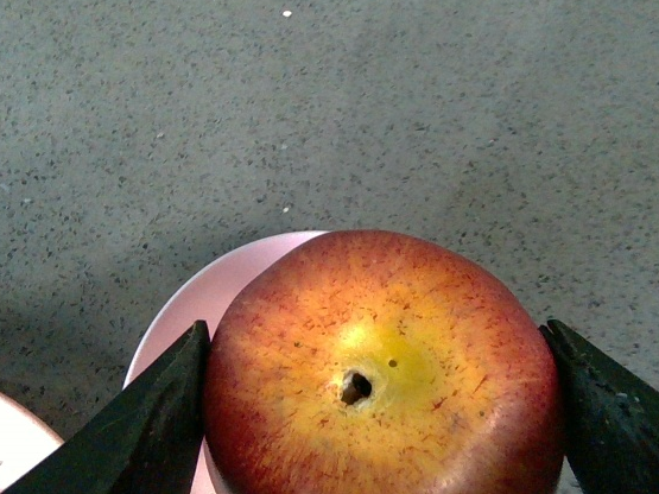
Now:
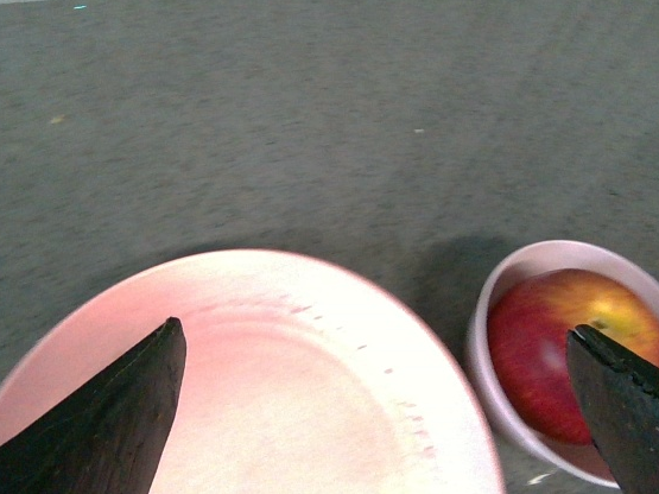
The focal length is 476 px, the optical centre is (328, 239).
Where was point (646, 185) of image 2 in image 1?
[468, 108]
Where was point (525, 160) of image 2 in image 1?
[294, 104]
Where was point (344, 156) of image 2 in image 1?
[13, 150]
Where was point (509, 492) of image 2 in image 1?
out of view
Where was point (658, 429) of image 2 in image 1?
on the gripper
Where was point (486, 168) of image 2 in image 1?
[234, 126]
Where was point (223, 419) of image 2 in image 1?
out of view
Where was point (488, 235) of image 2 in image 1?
[230, 229]
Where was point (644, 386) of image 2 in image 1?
on the gripper
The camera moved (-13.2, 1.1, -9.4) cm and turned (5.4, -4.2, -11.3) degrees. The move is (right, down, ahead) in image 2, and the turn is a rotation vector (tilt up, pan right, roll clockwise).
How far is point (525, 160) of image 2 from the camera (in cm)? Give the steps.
Match in image 1: (294, 104)
Lens distortion: small
Corrected for the turn = (294, 104) rotated by (-5.4, 4.2, 11.3) degrees = (351, 151)
Parallax in x = 351 - 525 = -174 px
Pixels from centre = 351 - 328 = 23 px
Depth = (focal length * move right - pixels from centre * move ahead) / parallax = (476 * (-13.2) - 23 * (-9.4)) / (-174) = (-6283.2 - (-216.2)) / (-174) = -6067 / (-174) = 34.9 cm
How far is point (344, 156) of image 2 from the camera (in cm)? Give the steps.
Match in image 1: (13, 150)
Lens distortion: small
Corrected for the turn = (13, 150) rotated by (-5.4, 4.2, 11.3) degrees = (83, 145)
Parallax in x = 83 - 344 = -261 px
Pixels from centre = 83 - 328 = -245 px
Depth = (focal length * move right - pixels from centre * move ahead) / parallax = (476 * (-13.2) - (-245) * (-9.4)) / (-261) = (-6283.2 - 2303) / (-261) = -8586.2 / (-261) = 32.9 cm
